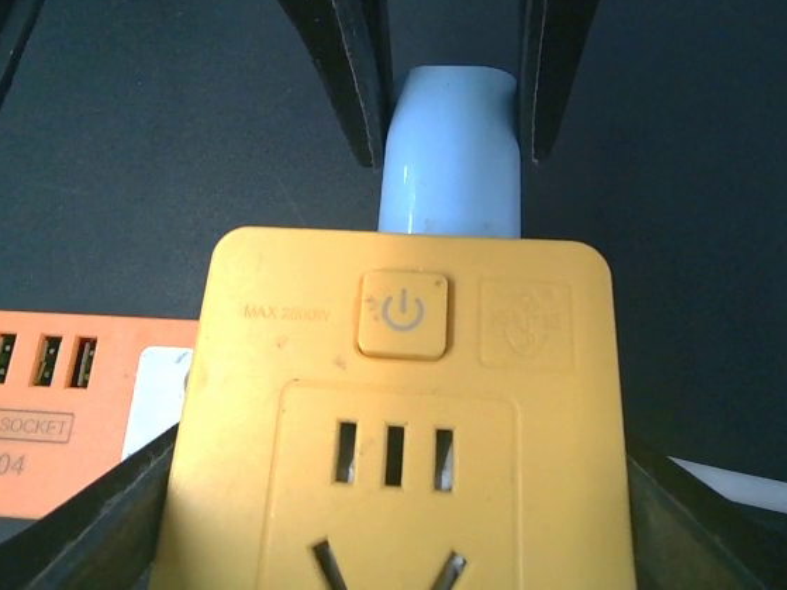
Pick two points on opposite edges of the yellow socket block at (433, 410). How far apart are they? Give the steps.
Physical size: about 5.8 cm
Opposite edges: (185, 408), (620, 412)
Apparent size = sqrt((620 - 185)^2 + (412 - 408)^2) = 435 px
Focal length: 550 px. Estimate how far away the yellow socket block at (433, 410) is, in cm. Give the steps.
Depth = focal length * physical size / apparent size = 550 * 5.8 / 435 = 7.3 cm
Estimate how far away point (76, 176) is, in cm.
19.3
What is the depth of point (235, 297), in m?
0.081
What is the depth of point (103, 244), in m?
0.183
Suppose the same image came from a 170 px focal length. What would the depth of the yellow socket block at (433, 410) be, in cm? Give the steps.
Depth = focal length * physical size / apparent size = 170 * 5.8 / 435 = 2.3 cm
